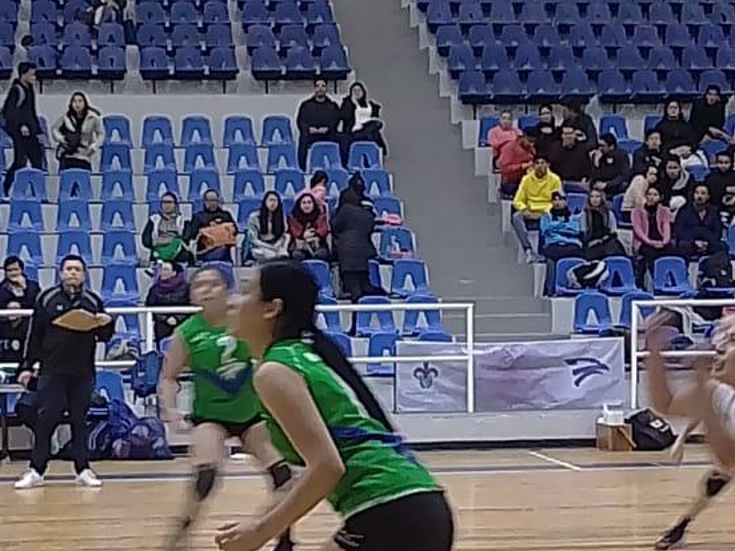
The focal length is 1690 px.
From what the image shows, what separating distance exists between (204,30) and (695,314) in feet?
25.7

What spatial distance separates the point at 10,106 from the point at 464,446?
251 inches

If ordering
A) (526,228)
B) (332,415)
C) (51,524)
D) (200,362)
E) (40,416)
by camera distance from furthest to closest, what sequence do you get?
1. (526,228)
2. (40,416)
3. (51,524)
4. (200,362)
5. (332,415)

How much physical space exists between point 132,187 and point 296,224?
265 cm

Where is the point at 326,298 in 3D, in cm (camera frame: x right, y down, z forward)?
(-41, 23, 1667)

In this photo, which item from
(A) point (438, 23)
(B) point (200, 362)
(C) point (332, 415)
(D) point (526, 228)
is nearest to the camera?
(C) point (332, 415)

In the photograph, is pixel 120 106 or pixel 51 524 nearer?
pixel 51 524

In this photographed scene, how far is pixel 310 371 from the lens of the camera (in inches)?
175

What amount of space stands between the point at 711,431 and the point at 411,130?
1612cm

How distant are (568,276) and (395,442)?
42.5 feet

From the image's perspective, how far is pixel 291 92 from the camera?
20.7 metres

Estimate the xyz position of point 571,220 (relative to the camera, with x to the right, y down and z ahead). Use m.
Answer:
(2.18, -0.58, 18.14)

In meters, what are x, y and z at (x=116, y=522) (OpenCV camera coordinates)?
(-1.65, 1.62, 11.05)

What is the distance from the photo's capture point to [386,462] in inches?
177

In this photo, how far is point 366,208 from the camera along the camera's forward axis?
55.0 ft

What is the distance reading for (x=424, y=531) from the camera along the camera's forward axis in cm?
441

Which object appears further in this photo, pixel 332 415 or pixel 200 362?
pixel 200 362

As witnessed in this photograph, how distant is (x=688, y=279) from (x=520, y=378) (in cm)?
270

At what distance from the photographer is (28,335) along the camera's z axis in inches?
552

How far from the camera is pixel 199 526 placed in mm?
11258

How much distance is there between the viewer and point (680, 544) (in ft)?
33.1

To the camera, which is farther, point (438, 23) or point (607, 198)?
point (438, 23)

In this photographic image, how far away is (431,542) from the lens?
174 inches
